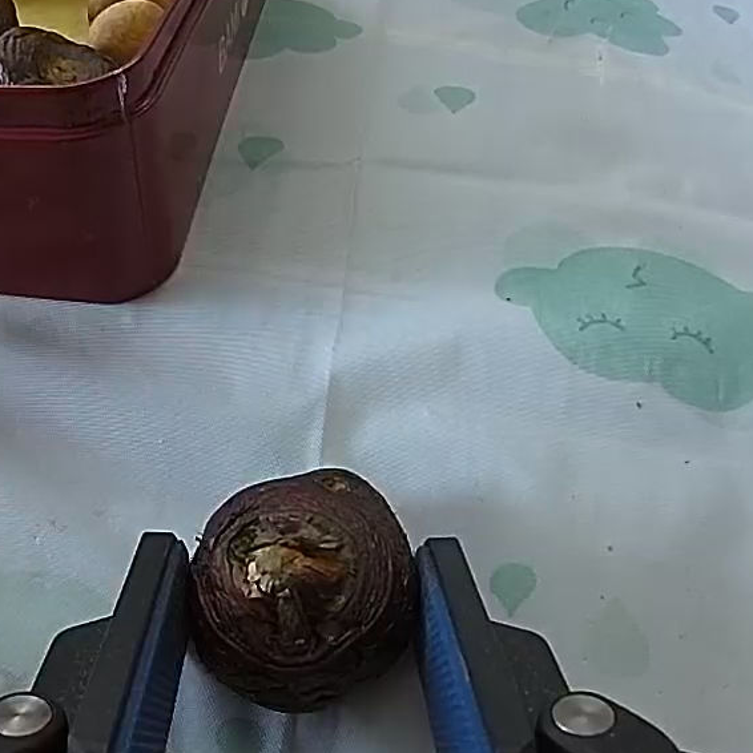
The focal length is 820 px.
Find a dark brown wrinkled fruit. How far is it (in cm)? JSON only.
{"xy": [305, 604], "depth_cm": 10.6}
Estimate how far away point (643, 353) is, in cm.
16.0
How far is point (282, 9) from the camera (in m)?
0.248
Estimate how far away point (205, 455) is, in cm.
14.3
